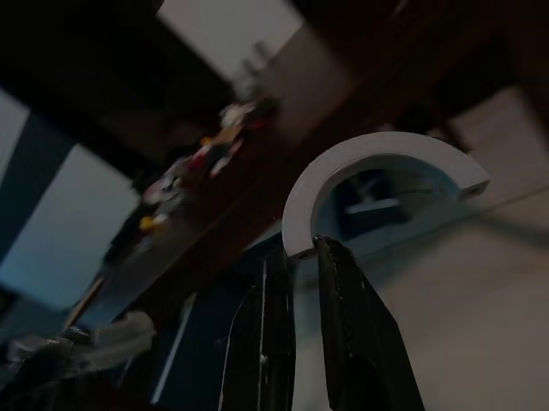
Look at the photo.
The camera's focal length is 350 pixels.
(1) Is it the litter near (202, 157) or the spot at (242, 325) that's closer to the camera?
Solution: Should be the spot at (242, 325).
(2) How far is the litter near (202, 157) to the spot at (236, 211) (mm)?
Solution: About 314 mm, straight-line.
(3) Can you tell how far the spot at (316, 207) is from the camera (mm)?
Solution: That's 107 mm.
